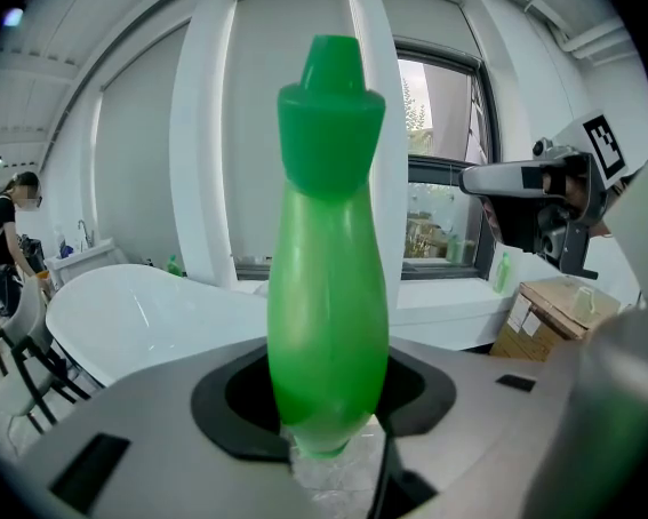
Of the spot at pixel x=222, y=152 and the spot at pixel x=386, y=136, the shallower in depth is the spot at pixel x=386, y=136.
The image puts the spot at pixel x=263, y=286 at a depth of 0.849 metres.
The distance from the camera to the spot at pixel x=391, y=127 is 0.528 metres.
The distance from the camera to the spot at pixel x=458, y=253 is 1.171 metres.
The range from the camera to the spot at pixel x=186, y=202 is 0.680 metres.
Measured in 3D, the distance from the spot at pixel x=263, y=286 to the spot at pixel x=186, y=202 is 0.573 metres.
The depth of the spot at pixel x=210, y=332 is 0.735 metres.
